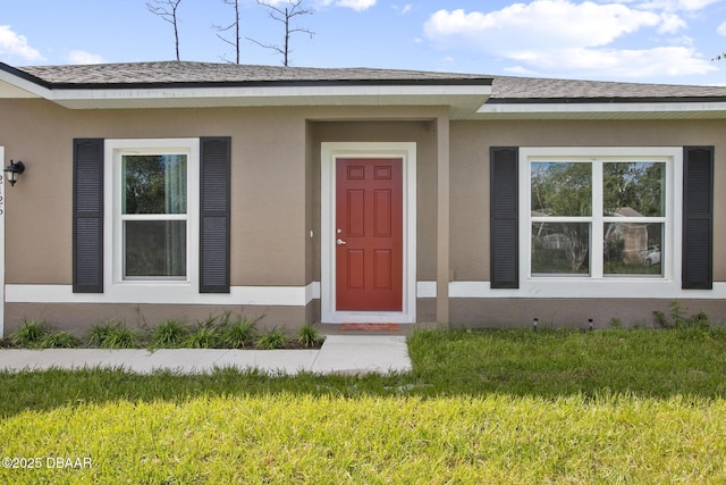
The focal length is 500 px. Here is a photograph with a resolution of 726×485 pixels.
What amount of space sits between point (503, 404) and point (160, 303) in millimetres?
4144

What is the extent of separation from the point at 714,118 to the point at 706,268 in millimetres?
1820

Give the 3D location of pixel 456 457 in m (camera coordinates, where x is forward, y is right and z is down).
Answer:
(2.72, 0.51, 1.17)

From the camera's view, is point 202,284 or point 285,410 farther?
point 202,284

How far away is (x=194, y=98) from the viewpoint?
5.36 meters

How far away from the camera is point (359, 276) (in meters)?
6.59

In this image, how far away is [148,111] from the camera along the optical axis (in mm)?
5797

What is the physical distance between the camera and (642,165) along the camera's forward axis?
6258 mm

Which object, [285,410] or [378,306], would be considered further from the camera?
[378,306]

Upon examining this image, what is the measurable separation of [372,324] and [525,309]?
1.93m

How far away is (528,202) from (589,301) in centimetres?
144

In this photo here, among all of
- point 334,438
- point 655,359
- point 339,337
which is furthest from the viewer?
point 339,337

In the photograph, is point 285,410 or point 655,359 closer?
point 285,410

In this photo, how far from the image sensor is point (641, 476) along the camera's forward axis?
2.53 m

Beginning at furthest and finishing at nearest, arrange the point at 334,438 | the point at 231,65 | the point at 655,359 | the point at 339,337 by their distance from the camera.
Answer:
the point at 231,65, the point at 339,337, the point at 655,359, the point at 334,438

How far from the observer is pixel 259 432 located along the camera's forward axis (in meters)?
2.95

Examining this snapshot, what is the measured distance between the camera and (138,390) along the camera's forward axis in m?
3.73

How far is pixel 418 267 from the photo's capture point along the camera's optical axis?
20.9 feet

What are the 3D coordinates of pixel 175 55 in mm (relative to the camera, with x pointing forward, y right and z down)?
(16109, -6082, -6064)

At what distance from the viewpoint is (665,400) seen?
344 centimetres

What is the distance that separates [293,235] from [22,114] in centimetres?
349

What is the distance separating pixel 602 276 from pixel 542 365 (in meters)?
2.48

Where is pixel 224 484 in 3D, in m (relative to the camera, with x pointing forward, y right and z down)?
(2.44, -0.68, 1.19)
